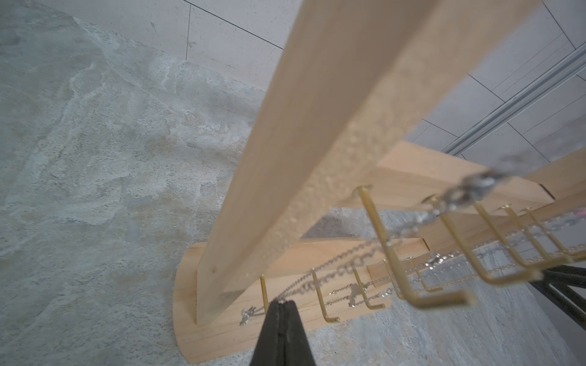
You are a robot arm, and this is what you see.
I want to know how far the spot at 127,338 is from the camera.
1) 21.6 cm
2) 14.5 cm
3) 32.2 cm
2

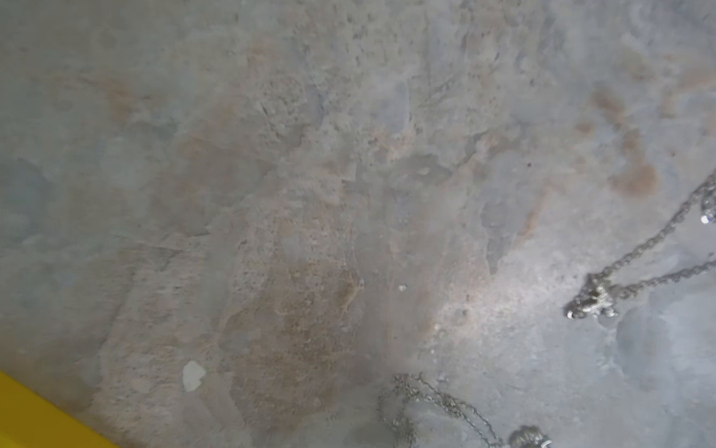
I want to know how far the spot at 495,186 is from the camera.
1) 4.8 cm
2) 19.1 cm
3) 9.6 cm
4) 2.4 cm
3

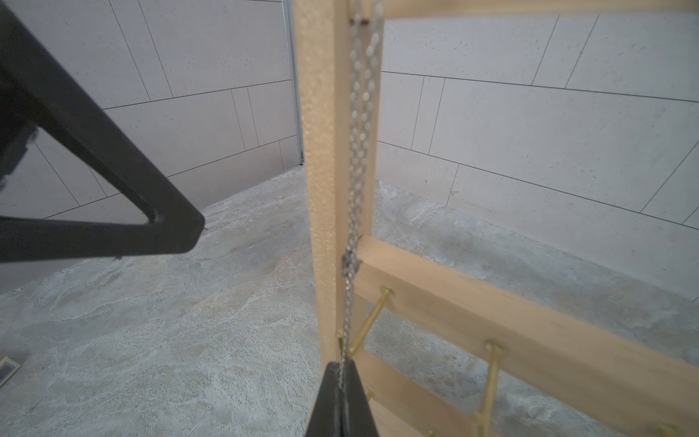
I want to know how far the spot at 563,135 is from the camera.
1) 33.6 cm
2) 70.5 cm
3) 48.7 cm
1

